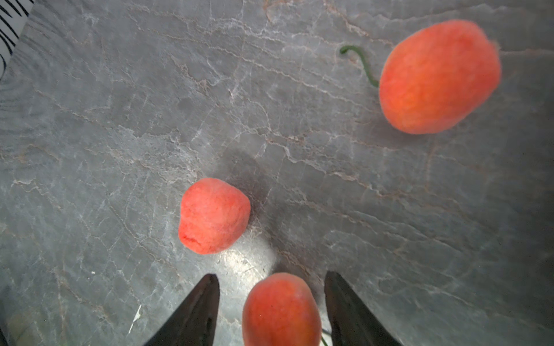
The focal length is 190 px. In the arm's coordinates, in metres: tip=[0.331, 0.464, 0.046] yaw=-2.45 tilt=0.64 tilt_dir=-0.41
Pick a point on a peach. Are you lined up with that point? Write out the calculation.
Peach: at (281, 321)
Spot straight below the gripper: (273, 275)
Offset right in the image ≈ 0.008 m
Offset up in the image ≈ -0.013 m
Image right, in the arm's axes = (cos(yaw), sin(yaw)) = (cos(-2.45), sin(-2.45)) = (-0.770, -0.638)
Image up, in the arm's axes = (-sin(yaw), cos(yaw)) = (0.638, -0.770)
Move = offset right * image right + offset up * image up = 0.008 * (-0.770, -0.638) + (-0.013) * (0.638, -0.770) = (-0.014, 0.005) m
New position = tip + move = (0.331, 0.464) + (-0.014, 0.005) = (0.317, 0.469) m
Length of the move = sqrt((-0.014)^2 + 0.005^2) = 0.015 m
Lined up (within 0.02 m)? 0.015 < 0.02, so yes
